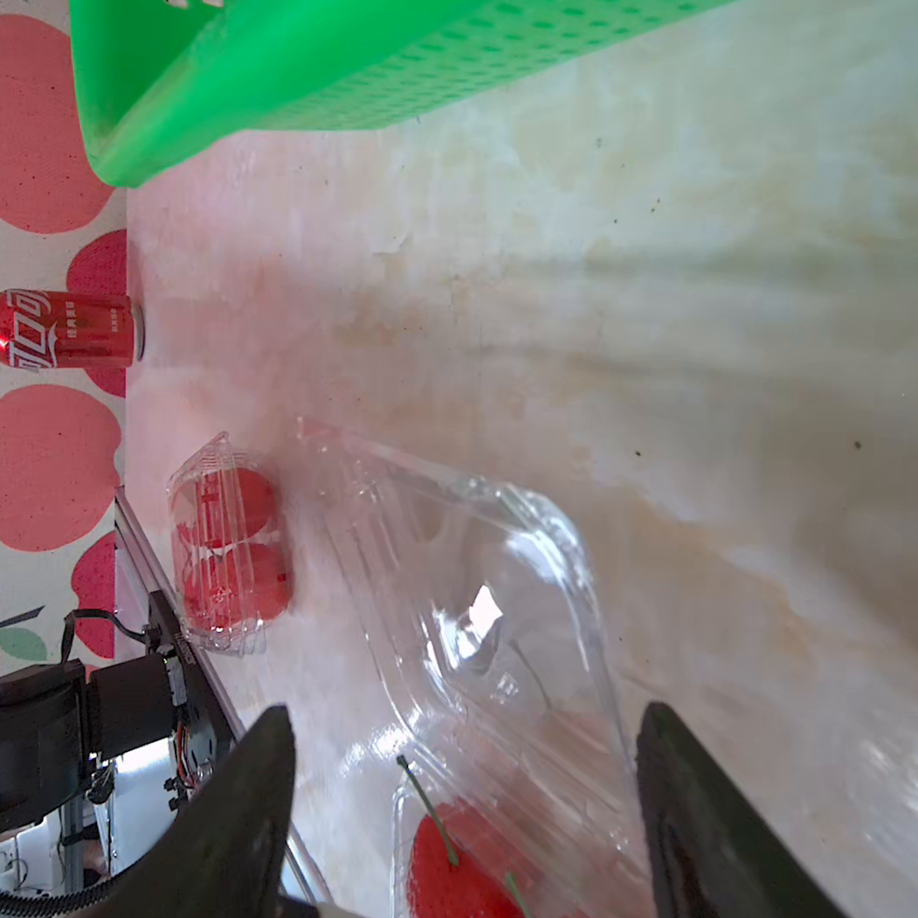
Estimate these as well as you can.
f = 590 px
Tell me how much farther the gripper must advance to line up with the lid near column 464, row 564. Round it. Tell me briefly.

I'd say 4in.

Would the hand remain short of the container near column 254, row 15 following a 4in forward move along its axis?

No

What translation, sideways and vertical only, points the jaws at the container near column 254, row 15? Round it. Tell me briefly.

Adjust 1in to the left and 4in up.

